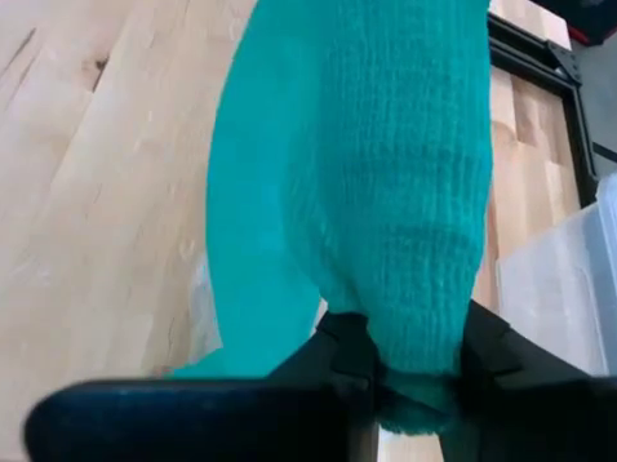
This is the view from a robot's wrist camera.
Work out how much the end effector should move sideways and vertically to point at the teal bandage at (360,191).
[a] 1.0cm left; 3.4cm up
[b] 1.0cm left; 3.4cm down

[a] 1.0cm left; 3.4cm up

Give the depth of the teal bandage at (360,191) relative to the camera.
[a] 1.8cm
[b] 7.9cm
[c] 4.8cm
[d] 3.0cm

[b] 7.9cm

